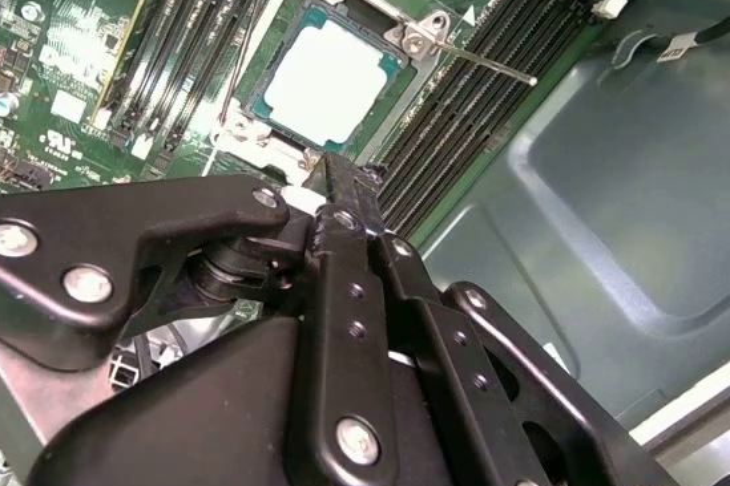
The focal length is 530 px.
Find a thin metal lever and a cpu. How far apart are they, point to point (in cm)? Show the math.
Thin metal lever: pixel (486, 63), depth ≈ 22.1 cm
Cpu: pixel (333, 79), depth ≈ 22.5 cm
Difference in the image plane ≈ 6.4 cm
Depth difference = 22.5 − 22.1 = 0.4 cm
Total distance = √(difference in the image plane² + depth difference²) = √(6.4² + 0.4²) = 6.4 cm
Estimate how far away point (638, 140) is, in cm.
18.8
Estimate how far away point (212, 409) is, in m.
0.065
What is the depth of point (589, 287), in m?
0.174
